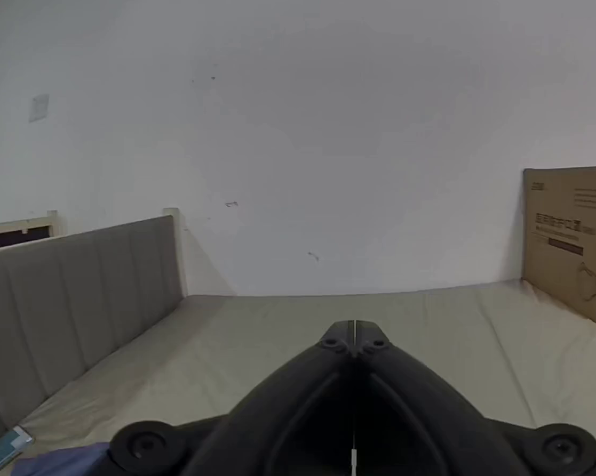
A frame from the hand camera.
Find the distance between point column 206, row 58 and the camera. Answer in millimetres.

1137 mm.

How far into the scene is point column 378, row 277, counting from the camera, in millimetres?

1203 mm.

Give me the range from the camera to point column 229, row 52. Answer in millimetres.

1120 mm.

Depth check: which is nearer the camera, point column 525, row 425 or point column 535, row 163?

Point column 525, row 425.

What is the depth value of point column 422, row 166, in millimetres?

1097 mm.

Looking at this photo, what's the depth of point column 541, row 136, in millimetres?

977 mm.

